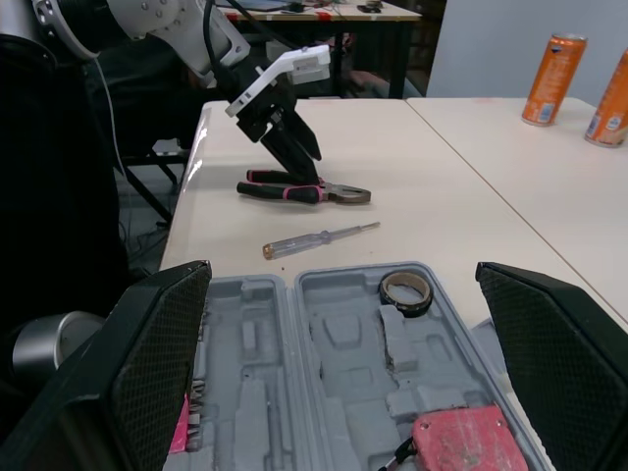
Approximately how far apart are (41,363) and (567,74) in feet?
2.72

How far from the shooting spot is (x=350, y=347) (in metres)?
0.28

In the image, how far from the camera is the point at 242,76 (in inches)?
14.54

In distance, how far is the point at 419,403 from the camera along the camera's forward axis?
23.8 centimetres

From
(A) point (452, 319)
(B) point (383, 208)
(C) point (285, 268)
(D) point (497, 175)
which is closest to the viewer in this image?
(A) point (452, 319)

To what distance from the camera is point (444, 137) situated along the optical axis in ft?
2.04

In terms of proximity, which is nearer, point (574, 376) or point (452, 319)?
point (574, 376)

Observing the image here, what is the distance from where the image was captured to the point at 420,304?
30.2 centimetres

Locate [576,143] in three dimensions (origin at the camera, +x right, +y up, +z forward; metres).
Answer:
(0.427, 0.149, 0.619)

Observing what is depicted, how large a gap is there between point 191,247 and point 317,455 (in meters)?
0.23

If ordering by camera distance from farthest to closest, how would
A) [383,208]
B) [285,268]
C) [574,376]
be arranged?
[383,208], [285,268], [574,376]

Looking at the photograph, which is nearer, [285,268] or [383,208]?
[285,268]

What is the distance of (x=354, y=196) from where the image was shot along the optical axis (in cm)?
43.9

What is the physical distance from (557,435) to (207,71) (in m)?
0.39

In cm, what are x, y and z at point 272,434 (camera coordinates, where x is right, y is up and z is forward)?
(-2.4, -11.5, 22.1)

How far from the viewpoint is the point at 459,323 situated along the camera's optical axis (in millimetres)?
283

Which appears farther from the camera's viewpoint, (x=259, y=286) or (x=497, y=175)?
(x=497, y=175)

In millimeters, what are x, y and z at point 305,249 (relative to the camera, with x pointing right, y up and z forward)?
(-8, -14, 375)

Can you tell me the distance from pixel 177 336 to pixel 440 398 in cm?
21.1

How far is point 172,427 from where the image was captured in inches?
2.91

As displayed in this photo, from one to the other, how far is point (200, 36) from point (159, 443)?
1.209ft

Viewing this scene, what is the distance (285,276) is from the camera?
13.58 inches

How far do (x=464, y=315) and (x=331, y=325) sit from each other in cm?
11.2
